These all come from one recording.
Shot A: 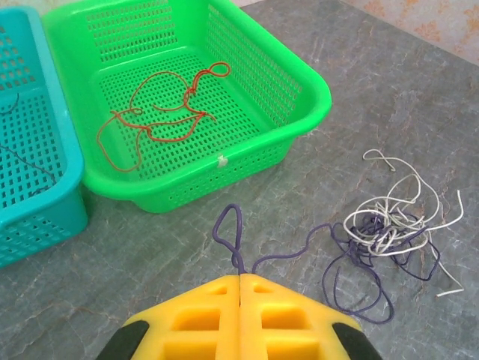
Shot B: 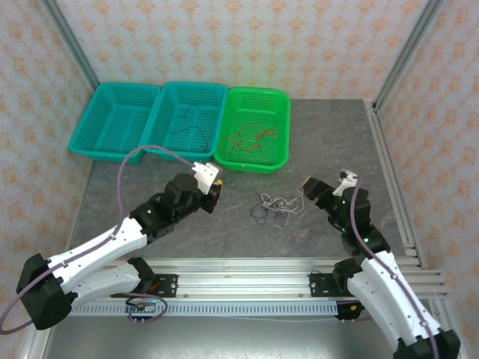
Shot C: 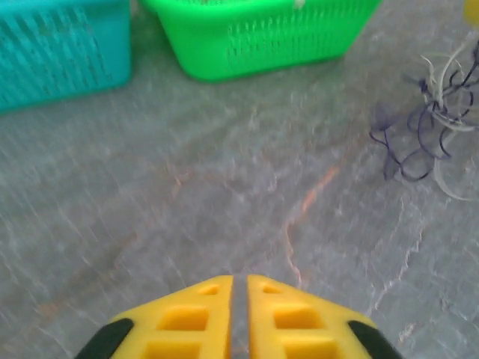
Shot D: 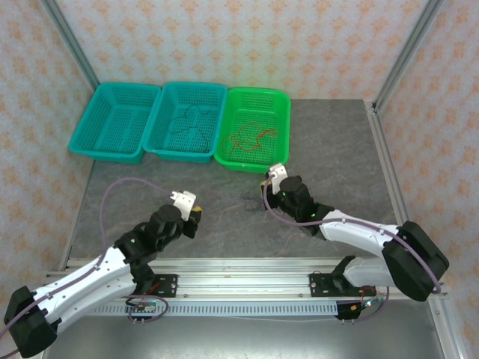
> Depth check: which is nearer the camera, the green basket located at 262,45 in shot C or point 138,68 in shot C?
green basket located at 262,45 in shot C
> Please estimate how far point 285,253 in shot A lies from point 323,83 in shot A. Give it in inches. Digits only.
7.2
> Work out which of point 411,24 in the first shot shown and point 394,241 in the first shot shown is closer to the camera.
point 394,241 in the first shot shown
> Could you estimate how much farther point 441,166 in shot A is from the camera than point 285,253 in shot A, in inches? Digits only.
2.8
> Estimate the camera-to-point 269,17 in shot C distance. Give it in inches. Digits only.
9.1
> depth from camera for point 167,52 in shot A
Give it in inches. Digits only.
20.0
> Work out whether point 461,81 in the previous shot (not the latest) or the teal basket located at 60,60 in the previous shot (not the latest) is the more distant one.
point 461,81 in the previous shot (not the latest)
